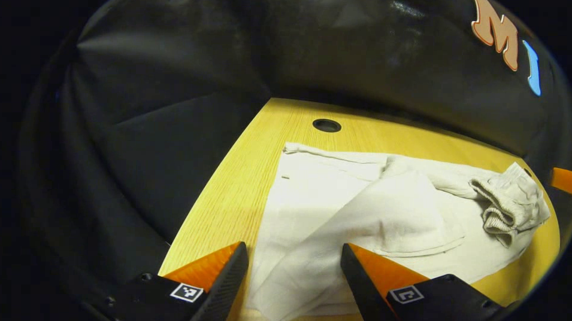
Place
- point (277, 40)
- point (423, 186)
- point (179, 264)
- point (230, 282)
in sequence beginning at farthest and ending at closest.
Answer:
point (277, 40) > point (423, 186) > point (179, 264) > point (230, 282)

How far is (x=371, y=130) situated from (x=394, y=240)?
265 millimetres

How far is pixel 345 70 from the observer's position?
0.32 m

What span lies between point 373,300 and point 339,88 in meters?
0.40

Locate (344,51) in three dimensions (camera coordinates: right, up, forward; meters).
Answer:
(0.100, 0.225, 0.282)

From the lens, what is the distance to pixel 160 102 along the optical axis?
0.31m

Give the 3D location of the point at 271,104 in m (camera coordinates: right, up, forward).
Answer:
(-0.035, 0.145, 0.418)

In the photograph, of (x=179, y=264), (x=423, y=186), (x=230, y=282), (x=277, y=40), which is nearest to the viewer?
(x=230, y=282)

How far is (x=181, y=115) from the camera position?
0.35 m

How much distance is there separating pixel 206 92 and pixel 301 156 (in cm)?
25.5

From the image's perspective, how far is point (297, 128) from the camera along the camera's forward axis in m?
0.34

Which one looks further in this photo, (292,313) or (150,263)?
(150,263)

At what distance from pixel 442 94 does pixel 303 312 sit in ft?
1.61

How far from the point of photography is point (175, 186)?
426 millimetres

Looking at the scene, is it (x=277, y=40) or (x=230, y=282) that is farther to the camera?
(x=277, y=40)

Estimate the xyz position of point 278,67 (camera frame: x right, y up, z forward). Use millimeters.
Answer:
(-17, 213, 345)

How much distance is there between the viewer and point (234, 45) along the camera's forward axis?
29.9 cm

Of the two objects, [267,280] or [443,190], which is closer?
[267,280]

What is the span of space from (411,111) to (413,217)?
331mm

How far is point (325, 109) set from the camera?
0.41 metres

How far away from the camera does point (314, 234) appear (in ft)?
0.50

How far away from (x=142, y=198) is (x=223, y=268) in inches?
17.85

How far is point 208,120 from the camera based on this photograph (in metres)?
0.39
